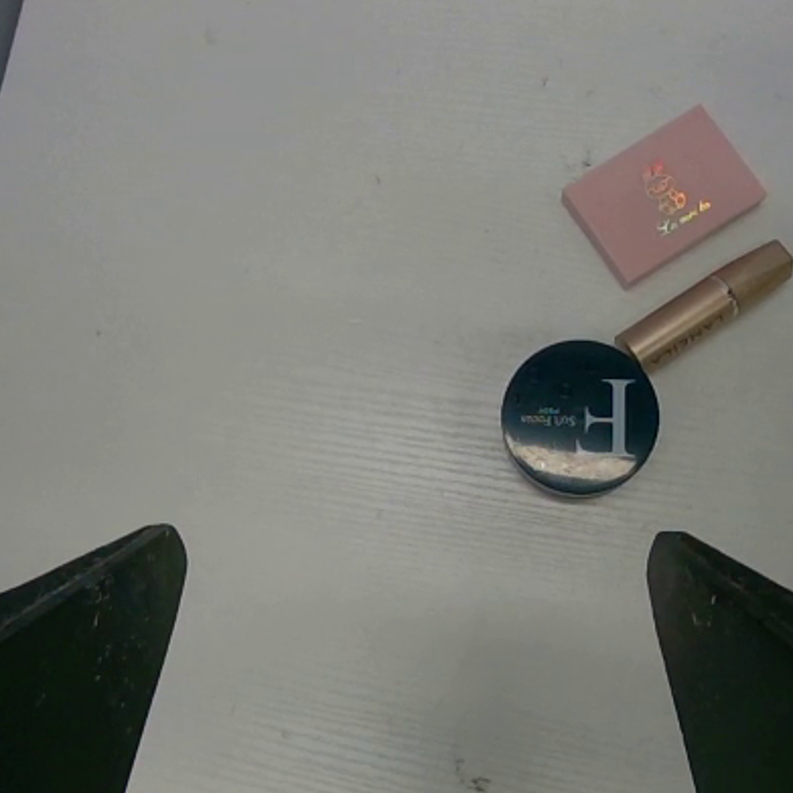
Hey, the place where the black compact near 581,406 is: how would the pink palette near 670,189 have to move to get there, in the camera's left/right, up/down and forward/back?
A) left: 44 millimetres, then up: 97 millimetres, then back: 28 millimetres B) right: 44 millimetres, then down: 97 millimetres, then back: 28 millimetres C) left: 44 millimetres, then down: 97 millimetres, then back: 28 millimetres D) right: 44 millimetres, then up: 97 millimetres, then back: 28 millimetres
C
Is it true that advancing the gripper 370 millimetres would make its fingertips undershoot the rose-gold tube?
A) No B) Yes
A
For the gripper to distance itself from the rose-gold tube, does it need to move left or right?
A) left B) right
A
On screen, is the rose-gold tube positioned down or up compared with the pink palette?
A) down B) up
A
